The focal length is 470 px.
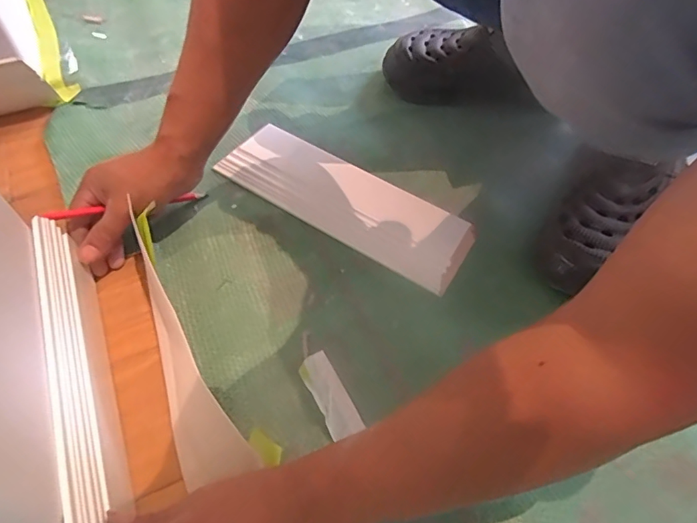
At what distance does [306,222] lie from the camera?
0.531 m

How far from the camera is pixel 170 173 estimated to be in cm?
44.1

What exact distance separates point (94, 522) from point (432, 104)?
57.5 cm

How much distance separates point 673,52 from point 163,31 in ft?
2.412

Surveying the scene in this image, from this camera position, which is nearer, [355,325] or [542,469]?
[542,469]

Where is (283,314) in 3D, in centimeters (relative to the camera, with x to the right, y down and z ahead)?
(-6.4, 5.2, 46.9)

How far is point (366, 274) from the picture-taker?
1.624ft

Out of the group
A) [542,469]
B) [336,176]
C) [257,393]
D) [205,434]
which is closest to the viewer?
[542,469]

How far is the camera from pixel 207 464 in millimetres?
373

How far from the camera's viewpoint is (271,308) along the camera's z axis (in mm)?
472

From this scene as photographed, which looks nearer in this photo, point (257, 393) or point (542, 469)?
point (542, 469)

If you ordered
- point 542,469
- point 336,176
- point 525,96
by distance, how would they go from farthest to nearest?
point 525,96 → point 336,176 → point 542,469

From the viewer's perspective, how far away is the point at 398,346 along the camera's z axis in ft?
1.493

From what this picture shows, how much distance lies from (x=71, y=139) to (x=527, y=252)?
56.0 cm

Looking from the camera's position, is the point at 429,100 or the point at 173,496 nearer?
the point at 173,496

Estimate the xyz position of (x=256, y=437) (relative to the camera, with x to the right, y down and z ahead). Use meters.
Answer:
(-0.076, 0.145, 0.394)

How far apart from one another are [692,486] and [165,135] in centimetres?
54.4

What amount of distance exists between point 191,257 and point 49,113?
31.6 centimetres

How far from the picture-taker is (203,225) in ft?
1.720

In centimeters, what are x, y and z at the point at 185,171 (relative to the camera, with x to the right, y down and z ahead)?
(-15.7, -8.6, 45.0)

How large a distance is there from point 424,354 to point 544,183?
285 mm

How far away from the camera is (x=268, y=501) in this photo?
0.323 metres

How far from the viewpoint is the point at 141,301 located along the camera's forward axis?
18.70 inches
